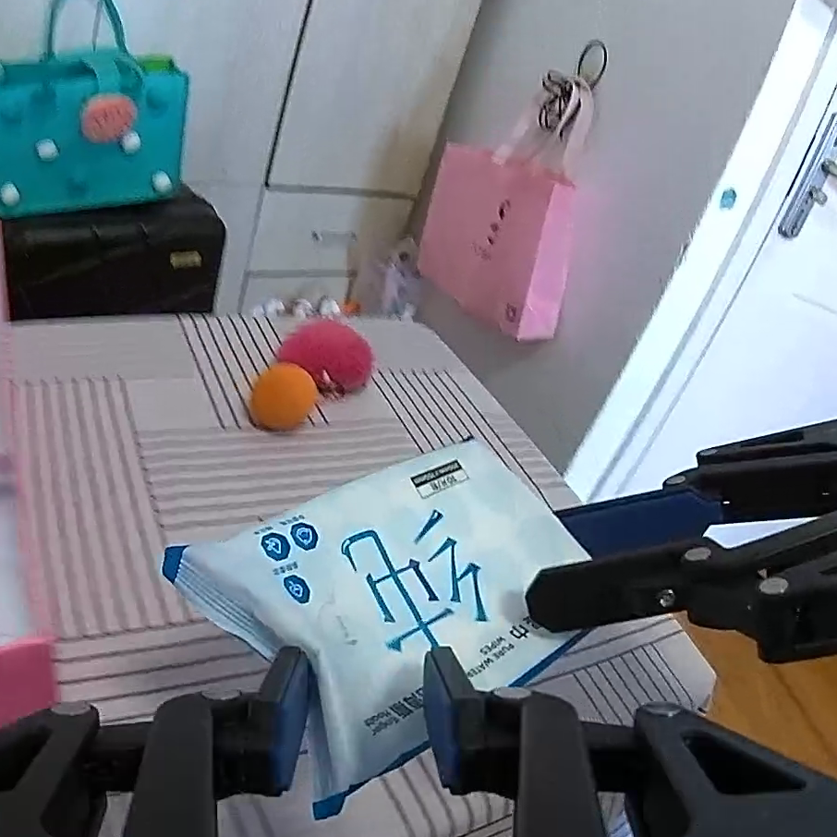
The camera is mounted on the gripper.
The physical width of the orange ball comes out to 40 millimetres.
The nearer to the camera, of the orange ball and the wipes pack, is the wipes pack.
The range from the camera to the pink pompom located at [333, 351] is 462 millimetres.
